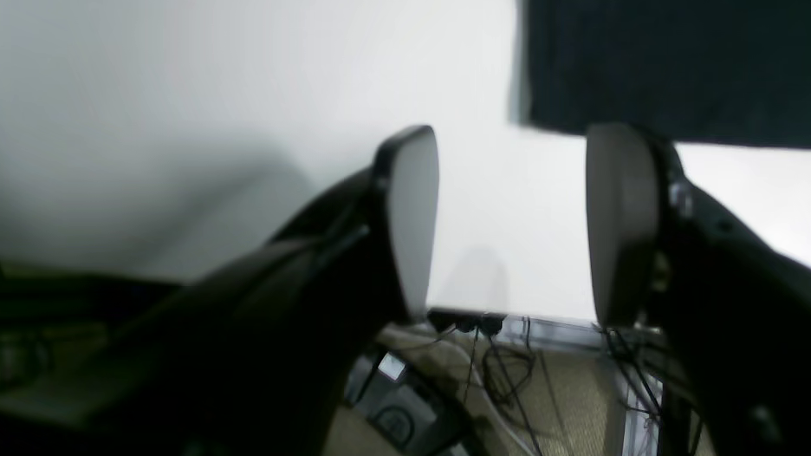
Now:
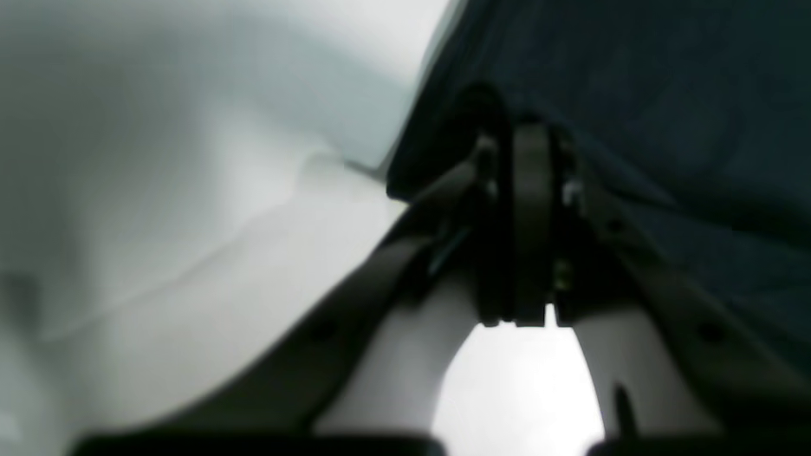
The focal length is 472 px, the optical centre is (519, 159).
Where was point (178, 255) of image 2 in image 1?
[290, 0]
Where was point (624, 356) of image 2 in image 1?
on the gripper
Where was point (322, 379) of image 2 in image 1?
on the gripper
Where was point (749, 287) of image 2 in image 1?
out of view
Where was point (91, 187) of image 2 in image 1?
out of view
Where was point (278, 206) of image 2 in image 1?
out of view
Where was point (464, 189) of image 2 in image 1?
on the gripper
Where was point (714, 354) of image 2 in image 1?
on the gripper
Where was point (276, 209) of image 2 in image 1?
out of view
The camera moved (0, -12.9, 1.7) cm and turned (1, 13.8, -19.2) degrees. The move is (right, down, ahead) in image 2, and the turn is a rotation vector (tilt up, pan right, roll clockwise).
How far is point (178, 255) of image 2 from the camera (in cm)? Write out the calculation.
In image 1: (290, 0)
Lens distortion: small
With the camera's turn undone = (290, 0) rotated by (-1, -13.8, 19.2) degrees = (211, -110)
Parallax in y = -110 − 255 = -365 px
Pixels from centre = -110 − 159 = -269 px
Depth = (focal length × move down − pixels from centre × move ahead) ÷ parallax = (472 × (-12.9) − (-269) × 1.7) ÷ (-365) = (-6088.8 − (-457.3)) ÷ (-365) = -5631.5 ÷ (-365) = 15.4 cm
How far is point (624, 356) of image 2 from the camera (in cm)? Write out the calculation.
In image 1: it moves with the camera, so can't triangulate
Estimated depth ≈ 7.4 cm
